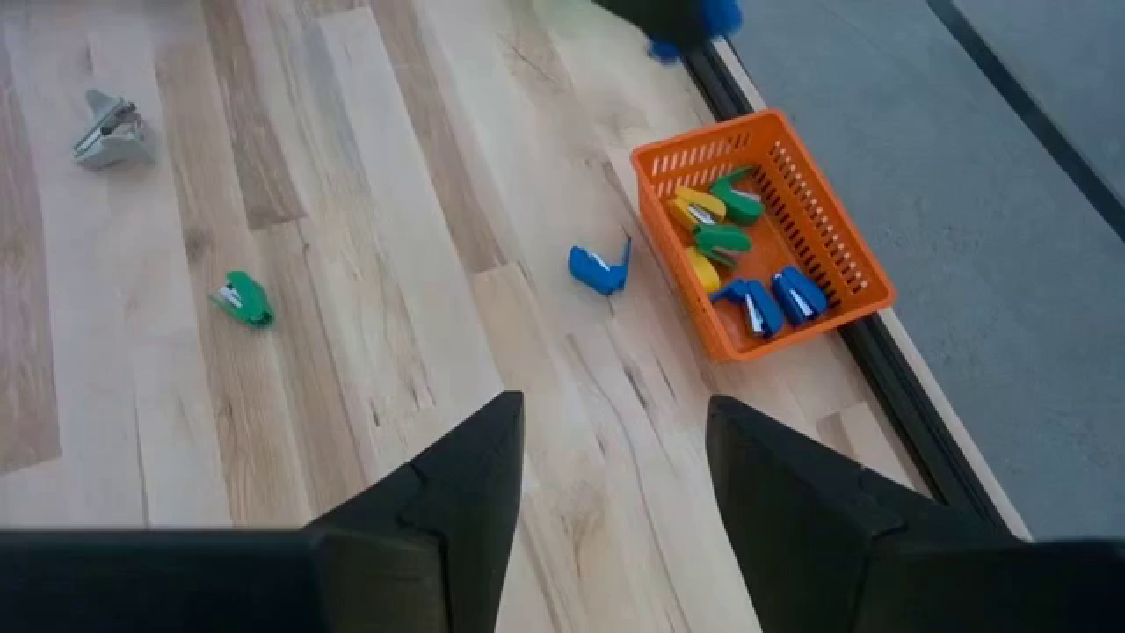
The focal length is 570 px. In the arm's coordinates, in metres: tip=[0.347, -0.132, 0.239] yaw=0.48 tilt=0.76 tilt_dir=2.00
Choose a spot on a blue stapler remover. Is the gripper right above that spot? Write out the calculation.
Blue stapler remover: at (603, 275)
Spot straight below the gripper: (560, 513)
Offset right in the image ~ 0.028 m
Offset up in the image ~ 0.149 m
Image right, in the arm's axes = (cos(yaw), sin(yaw)) = (cos(0.48), sin(0.48)) = (0.887, 0.462)
Image up, in the arm's axes = (-sin(yaw), cos(yaw)) = (-0.462, 0.887)
Move = offset right * image right + offset up * image up = 0.028 * (0.887, 0.462) + 0.149 * (-0.462, 0.887) = (-0.044, 0.145) m
New position = tip + move = (0.347, -0.132) + (-0.044, 0.145) = (0.303, 0.013) m
Length of the move = sqrt((-0.044)**2 + 0.145**2) = 0.152 m
Lined up (within 0.02 m)? 0.152 >= 0.02, so no
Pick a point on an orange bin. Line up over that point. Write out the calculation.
Orange bin: at (805, 238)
Spot straight below the gripper: (560, 513)
Offset right in the image ~ 0.167 m
Offset up in the image ~ 0.178 m
Image right, in the arm's axes = (cos(yaw), sin(yaw)) = (cos(0.48), sin(0.48)) = (0.887, 0.462)
Image up, in the arm's axes = (-sin(yaw), cos(yaw)) = (-0.462, 0.887)
Move = offset right * image right + offset up * image up = 0.167 * (0.887, 0.462) + 0.178 * (-0.462, 0.887) = (0.066, 0.235) m
New position = tip + move = (0.347, -0.132) + (0.066, 0.235) = (0.413, 0.103) m
Length of the move = sqrt(0.066**2 + 0.235**2) = 0.244 m
Lined up before the move (within 0.02 m)? 0.244 >= 0.02, so no
